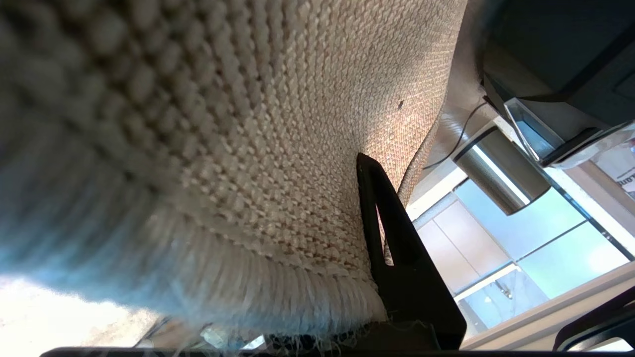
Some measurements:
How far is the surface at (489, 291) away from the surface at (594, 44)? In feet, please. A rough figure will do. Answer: roughly 8 feet
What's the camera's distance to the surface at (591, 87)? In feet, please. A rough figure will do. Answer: roughly 1 foot
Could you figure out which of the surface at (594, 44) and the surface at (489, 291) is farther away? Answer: the surface at (489, 291)
